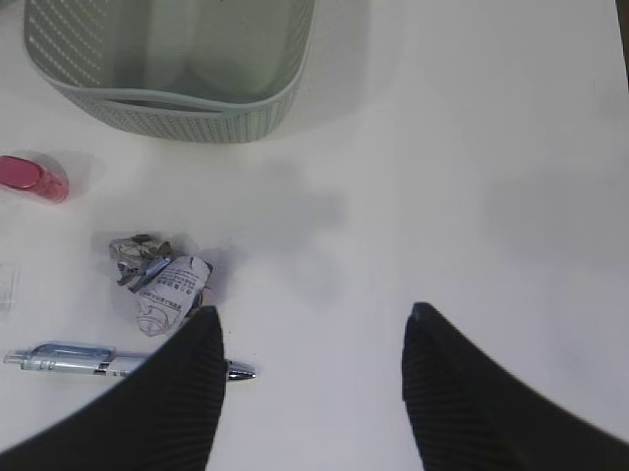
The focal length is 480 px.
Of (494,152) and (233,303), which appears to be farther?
(494,152)

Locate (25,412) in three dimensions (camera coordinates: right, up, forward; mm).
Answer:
(-175, -117, 291)

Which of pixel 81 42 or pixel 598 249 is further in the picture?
pixel 598 249

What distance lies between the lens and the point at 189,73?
1.143 feet

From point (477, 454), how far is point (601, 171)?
355 mm

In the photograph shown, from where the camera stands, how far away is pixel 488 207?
1.150ft

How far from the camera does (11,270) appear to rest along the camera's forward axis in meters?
0.309

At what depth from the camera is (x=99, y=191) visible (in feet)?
1.069

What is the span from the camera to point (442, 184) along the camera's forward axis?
0.351 m

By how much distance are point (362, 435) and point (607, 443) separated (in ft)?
0.874

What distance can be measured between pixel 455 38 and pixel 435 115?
6.7cm

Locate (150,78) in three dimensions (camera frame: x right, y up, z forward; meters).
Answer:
(-0.117, 0.099, 0.344)

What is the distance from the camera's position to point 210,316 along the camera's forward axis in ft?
0.355

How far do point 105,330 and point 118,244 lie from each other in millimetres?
56

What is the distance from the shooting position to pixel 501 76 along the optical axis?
0.375 metres

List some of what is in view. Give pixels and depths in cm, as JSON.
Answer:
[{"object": "pen", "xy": [89, 362], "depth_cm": 29.3}, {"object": "paper", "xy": [160, 279], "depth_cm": 29.5}]

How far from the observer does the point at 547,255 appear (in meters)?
0.347
